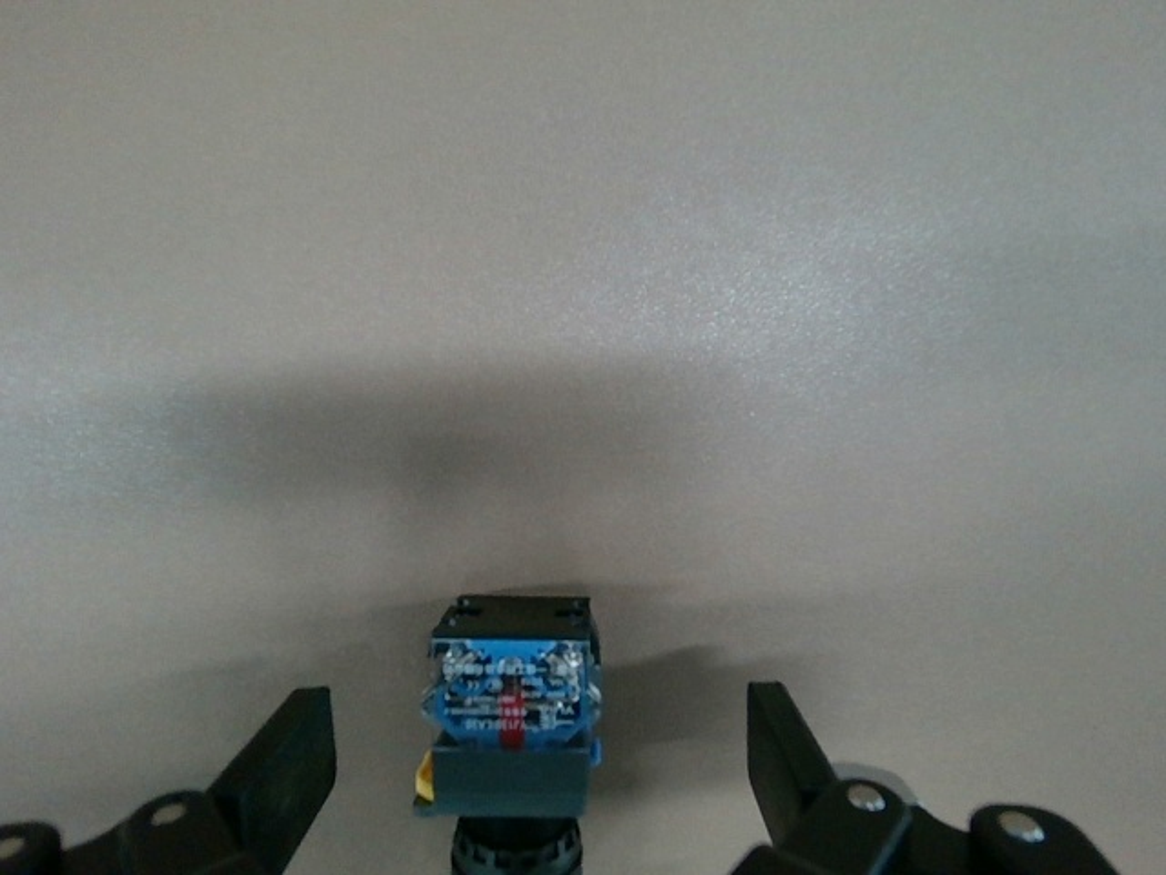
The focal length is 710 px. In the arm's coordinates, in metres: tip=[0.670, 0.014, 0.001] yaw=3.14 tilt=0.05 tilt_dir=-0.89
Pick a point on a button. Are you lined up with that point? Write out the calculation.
Button: at (512, 700)
Going straight down, the gripper lands at: (540, 697)
Offset right in the image ≈ -0.004 m
Offset up in the image ≈ 0.006 m
Image right, in the arm's axes = (cos(yaw), sin(yaw)) = (cos(3.14), sin(3.14)) = (-1.000, 0.002)
Image up, in the arm's axes = (-sin(yaw), cos(yaw)) = (-0.002, -1.000)
Move = offset right · image right + offset up · image up = -0.004 · (-1.000, 0.002) + 0.006 · (-0.002, -1.000) = (0.004, -0.006) m
Goal = tip + move = (0.670, 0.014) + (0.004, -0.006) = (0.674, 0.008) m
Length of the move = √(0.004² + (-0.006)²) = 0.007 m
Lined up (within 0.02 m)? 0.007 < 0.02, so yes
